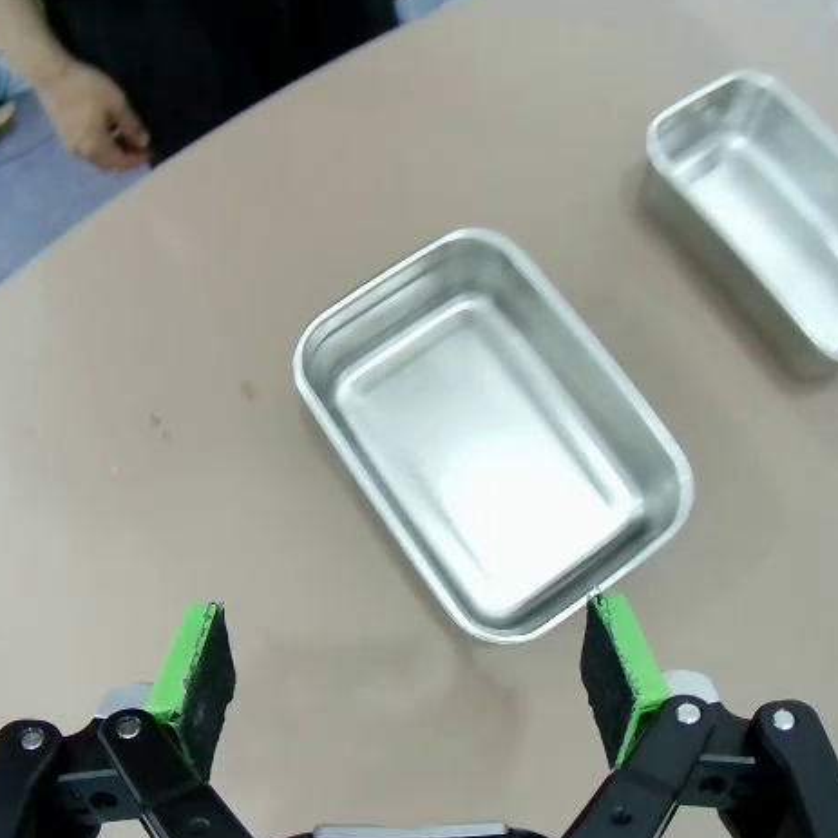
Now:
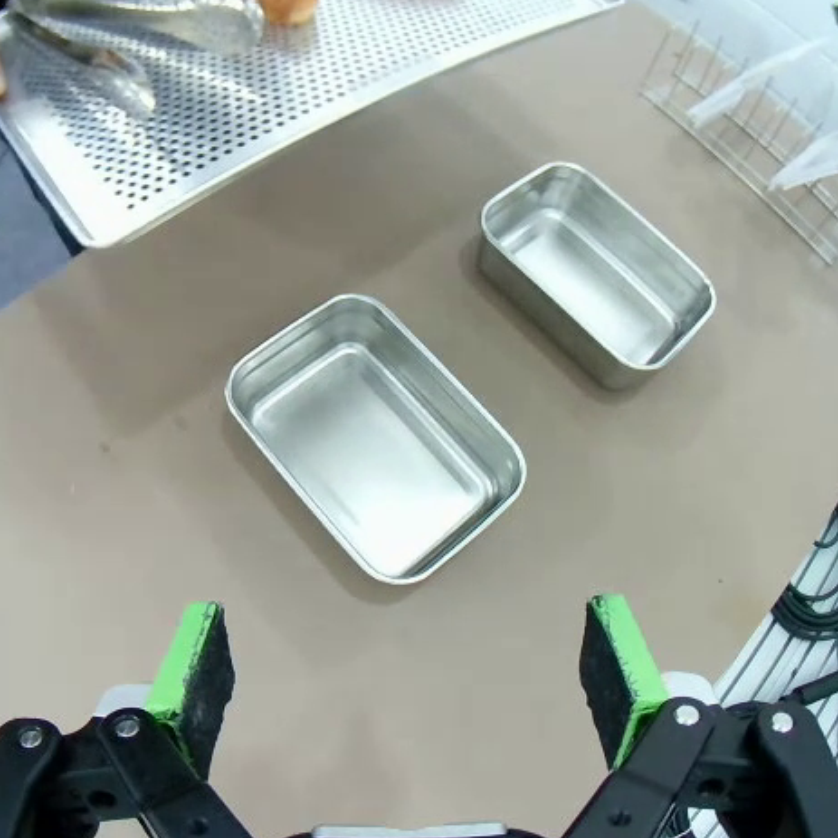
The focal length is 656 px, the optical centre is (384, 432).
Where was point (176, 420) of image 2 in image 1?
[242, 388]
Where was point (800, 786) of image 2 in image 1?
on the gripper
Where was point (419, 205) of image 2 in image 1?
[565, 120]
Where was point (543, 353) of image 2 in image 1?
[721, 324]
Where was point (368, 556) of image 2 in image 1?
[465, 590]
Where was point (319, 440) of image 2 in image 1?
[421, 424]
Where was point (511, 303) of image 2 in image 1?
[681, 252]
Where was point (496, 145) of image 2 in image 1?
[661, 52]
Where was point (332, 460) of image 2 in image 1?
[436, 452]
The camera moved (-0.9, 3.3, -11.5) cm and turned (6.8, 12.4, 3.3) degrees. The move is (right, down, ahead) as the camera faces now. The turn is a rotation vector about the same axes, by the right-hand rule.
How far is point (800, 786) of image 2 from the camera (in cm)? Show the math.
Match in image 1: it moves with the camera, so can't triangulate
Depth by eye ≈ 7.0 cm
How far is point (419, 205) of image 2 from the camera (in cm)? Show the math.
Match in image 1: (565, 120)
Lens distortion: too large to triangulate
Depth by eye ≈ 55.2 cm
